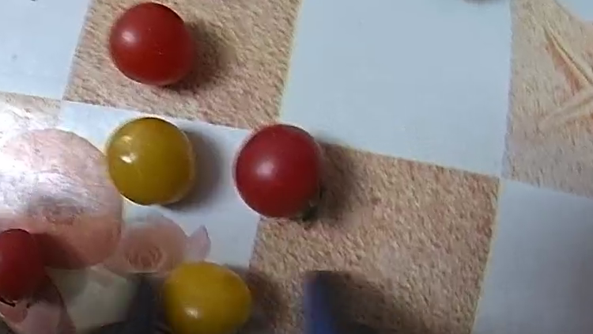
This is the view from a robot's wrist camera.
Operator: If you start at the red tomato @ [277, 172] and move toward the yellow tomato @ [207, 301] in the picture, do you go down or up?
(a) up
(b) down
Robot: b
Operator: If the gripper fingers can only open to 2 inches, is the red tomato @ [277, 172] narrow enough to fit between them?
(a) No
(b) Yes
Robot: b
